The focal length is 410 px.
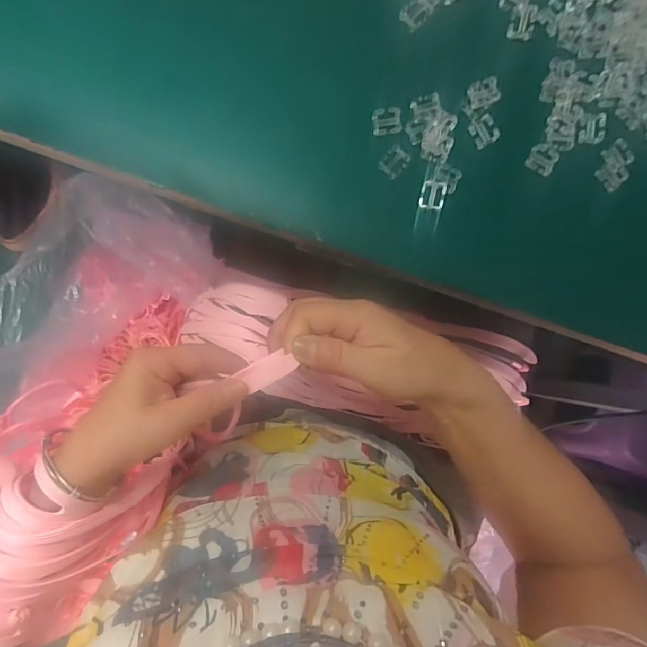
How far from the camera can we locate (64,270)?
61.3 cm

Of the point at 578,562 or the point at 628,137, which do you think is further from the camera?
the point at 628,137

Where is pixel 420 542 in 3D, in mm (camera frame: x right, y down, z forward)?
(62, 147, 262)

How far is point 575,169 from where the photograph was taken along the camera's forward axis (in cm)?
34.7

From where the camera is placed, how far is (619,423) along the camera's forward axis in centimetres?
86.3

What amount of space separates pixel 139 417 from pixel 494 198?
1.013 ft

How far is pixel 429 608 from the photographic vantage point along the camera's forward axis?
20.7 centimetres

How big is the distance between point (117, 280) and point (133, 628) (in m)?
0.691

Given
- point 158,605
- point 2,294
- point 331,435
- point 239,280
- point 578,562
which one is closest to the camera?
point 158,605

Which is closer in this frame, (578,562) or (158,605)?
(158,605)

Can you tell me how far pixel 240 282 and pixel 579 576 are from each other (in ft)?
1.238

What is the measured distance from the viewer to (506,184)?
35.2cm

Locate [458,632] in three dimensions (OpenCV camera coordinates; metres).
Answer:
(0.068, 0.158, 0.197)

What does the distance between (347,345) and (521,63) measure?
24.6cm

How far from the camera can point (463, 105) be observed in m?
0.331

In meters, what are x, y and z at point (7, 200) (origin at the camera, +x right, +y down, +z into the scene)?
(-0.664, -0.251, 0.807)

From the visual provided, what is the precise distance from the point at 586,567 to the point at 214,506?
0.850 ft

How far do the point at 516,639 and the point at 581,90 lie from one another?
0.359 m

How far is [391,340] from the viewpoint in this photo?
0.255 m

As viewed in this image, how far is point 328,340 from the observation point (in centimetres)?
25.7

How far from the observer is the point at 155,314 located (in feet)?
2.852

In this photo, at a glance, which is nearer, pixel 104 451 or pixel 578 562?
pixel 104 451

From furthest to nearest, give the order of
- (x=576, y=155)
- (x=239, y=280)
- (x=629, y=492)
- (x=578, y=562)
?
(x=629, y=492) > (x=239, y=280) > (x=576, y=155) > (x=578, y=562)
